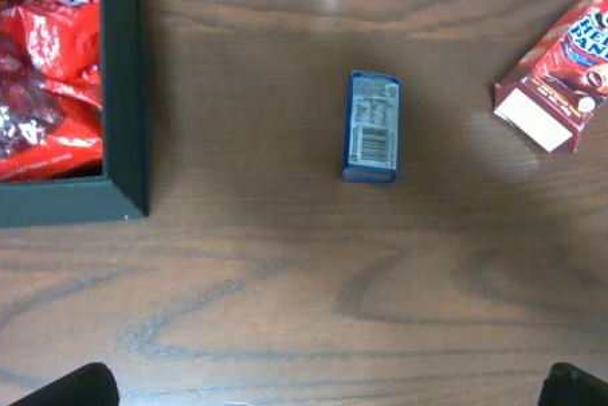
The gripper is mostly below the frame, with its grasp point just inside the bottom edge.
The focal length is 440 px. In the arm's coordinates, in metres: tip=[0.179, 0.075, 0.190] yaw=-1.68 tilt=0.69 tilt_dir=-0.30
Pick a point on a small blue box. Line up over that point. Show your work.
Small blue box: at (372, 149)
Where the gripper would land: (282, 365)
Gap right in the picture ≈ 0.058 m
Gap up in the picture ≈ 0.147 m
Picture right, in the arm's axes = (cos(yaw), sin(yaw)) = (cos(-1.68), sin(-1.68)) = (-0.109, -0.994)
Picture up, in the arm's axes = (-sin(yaw), cos(yaw)) = (0.994, -0.109)
Move = gap right * picture right + gap up * picture up = 0.058 * (-0.109, -0.994) + 0.147 * (0.994, -0.109) = (0.140, -0.074) m
New position = tip + move = (0.179, 0.075) + (0.140, -0.074) = (0.319, 0.001) m
Distance to move = sqrt(0.140^2 + (-0.074)^2) = 0.158 m
Lined up to begin with (within 0.02 m)? 0.158 >= 0.02, so no
